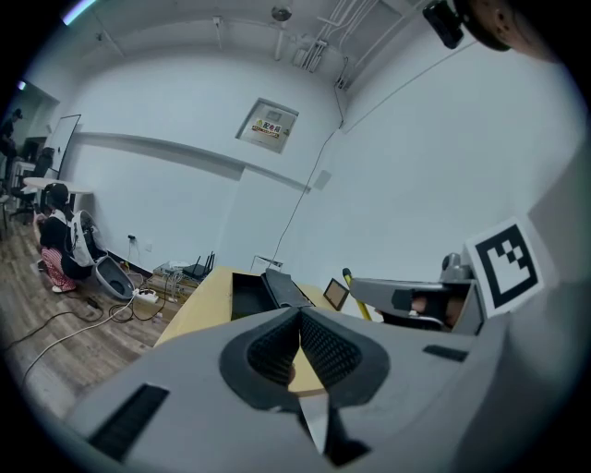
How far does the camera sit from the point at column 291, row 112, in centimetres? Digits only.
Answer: 118.6
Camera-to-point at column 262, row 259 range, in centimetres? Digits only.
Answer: 129.5
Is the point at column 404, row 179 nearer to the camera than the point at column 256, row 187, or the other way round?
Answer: point at column 404, row 179
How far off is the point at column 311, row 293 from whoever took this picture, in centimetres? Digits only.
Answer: 72.9
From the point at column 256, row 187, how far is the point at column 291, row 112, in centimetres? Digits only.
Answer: 91.8
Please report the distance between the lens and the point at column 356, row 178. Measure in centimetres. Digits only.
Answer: 82.3
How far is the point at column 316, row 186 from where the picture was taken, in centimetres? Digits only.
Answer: 127.7
